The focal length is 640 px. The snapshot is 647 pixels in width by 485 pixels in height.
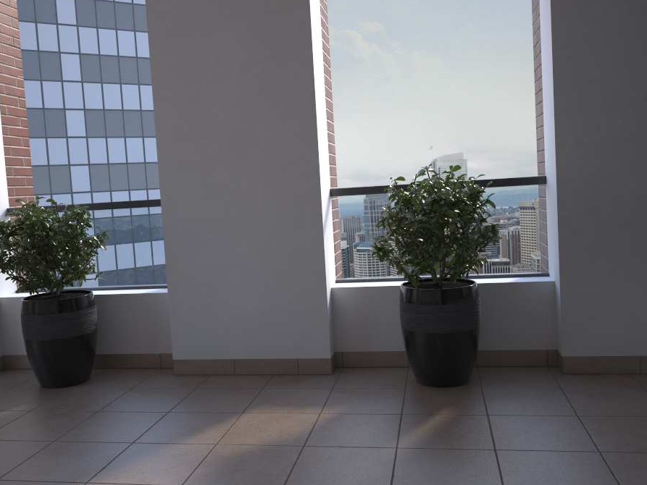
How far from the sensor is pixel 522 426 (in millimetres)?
2888

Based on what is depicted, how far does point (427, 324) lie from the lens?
340 cm

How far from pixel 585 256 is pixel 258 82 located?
6.83ft

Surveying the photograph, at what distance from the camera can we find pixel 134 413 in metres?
3.33

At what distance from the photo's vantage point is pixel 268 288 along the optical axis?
385 centimetres

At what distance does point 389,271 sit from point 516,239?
795mm

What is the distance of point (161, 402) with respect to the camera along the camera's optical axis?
11.4 ft

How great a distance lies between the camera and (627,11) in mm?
3375

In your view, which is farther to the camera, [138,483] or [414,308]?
[414,308]

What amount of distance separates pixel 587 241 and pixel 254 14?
2267 millimetres

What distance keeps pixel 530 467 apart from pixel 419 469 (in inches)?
16.5

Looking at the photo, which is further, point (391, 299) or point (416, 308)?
point (391, 299)

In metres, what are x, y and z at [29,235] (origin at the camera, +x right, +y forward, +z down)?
(-1.71, 3.70, -0.04)

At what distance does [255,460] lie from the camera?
105 inches

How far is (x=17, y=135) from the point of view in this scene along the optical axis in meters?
4.61

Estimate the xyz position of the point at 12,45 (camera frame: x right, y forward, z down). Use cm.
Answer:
(-225, 460, -143)

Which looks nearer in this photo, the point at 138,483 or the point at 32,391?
the point at 138,483

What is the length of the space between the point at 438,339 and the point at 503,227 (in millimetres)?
937

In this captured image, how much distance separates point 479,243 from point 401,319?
61 centimetres

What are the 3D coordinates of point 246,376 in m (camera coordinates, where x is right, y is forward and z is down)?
(-0.47, 3.91, 0.81)

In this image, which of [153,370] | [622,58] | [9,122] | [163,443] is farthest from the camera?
[9,122]

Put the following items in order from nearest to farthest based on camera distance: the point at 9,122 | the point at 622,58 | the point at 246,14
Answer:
the point at 622,58 < the point at 246,14 < the point at 9,122

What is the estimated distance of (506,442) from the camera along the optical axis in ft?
8.91
